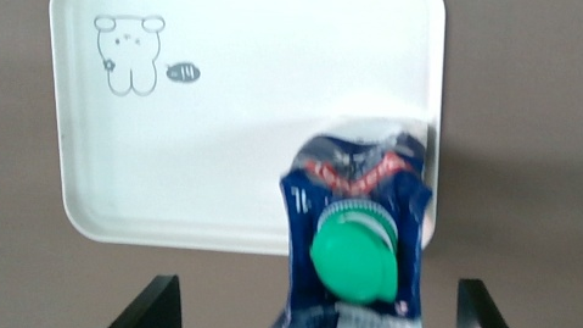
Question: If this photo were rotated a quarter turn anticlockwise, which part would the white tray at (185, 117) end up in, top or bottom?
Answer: Bottom.

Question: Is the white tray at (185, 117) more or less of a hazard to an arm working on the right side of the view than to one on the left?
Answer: Less.

